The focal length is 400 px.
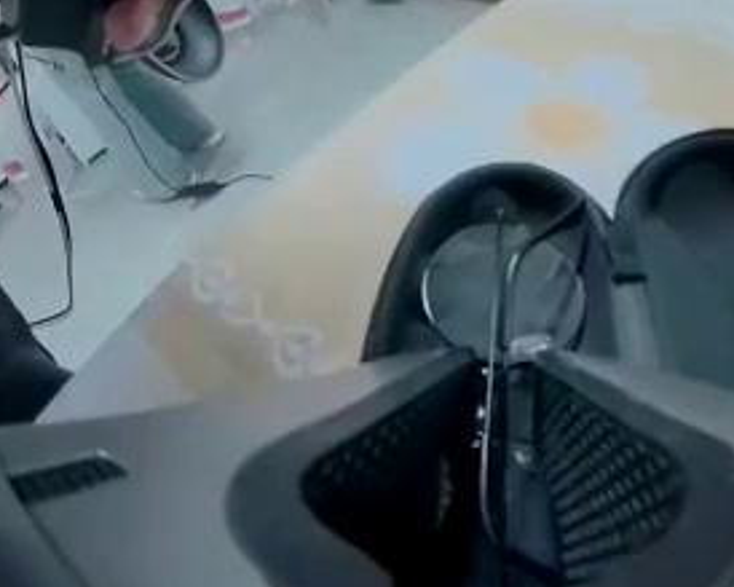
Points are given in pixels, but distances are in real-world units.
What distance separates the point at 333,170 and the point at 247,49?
6.997 feet

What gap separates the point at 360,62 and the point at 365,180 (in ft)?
5.639

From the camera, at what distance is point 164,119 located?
1388 millimetres

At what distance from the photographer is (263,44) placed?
189.0 centimetres

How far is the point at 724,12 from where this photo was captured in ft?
0.657

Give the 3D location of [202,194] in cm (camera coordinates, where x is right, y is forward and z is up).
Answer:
(-59.5, 145.8, 31.8)

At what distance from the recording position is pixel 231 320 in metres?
0.177

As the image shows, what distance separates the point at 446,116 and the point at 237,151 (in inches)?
58.27

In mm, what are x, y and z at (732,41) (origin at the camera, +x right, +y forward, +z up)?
(272, 179, 176)

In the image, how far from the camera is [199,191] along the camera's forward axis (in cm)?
146.4

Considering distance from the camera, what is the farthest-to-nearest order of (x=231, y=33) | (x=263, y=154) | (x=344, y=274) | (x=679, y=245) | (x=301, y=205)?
(x=231, y=33)
(x=263, y=154)
(x=301, y=205)
(x=344, y=274)
(x=679, y=245)

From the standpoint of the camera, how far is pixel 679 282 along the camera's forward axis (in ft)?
0.410

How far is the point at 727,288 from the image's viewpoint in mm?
119

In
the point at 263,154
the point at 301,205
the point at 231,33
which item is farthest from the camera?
the point at 231,33

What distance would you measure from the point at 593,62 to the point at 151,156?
1716mm

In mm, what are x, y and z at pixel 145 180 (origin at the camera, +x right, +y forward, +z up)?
(-866, 1540, 372)

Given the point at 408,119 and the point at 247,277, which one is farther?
the point at 408,119

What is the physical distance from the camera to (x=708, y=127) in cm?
15.3

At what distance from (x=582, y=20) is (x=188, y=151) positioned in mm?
1615

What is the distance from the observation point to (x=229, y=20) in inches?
70.17

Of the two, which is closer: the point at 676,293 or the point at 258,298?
the point at 676,293

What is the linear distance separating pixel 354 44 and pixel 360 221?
1.906 metres
